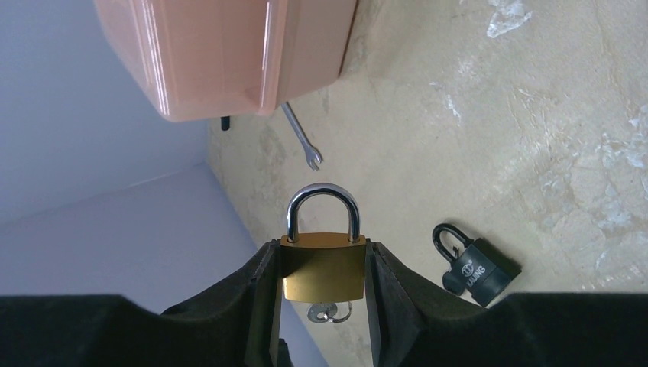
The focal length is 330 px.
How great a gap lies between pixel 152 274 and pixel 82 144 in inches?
13.03

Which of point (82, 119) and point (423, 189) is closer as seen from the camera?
point (423, 189)

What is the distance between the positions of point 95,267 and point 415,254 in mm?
743

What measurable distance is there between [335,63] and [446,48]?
0.13m

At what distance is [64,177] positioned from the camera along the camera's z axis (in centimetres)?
74.0

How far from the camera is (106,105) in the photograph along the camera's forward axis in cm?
64.8

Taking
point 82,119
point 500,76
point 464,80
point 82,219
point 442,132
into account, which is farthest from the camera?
point 82,219

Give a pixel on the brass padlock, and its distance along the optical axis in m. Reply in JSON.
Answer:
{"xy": [322, 267], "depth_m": 0.142}

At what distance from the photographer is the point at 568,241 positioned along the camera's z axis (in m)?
0.27

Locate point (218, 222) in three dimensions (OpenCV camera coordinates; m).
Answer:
(-0.307, 0.096, 0.911)

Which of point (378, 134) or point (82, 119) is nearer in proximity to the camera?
point (378, 134)

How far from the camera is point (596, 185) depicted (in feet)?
0.79

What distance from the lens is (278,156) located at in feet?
1.99

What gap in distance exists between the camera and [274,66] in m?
0.31

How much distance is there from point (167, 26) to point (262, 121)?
1.184 feet

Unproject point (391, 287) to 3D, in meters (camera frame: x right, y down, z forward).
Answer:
(0.019, 0.030, 0.100)

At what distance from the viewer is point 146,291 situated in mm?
768

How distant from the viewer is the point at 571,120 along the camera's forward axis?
23.8 centimetres
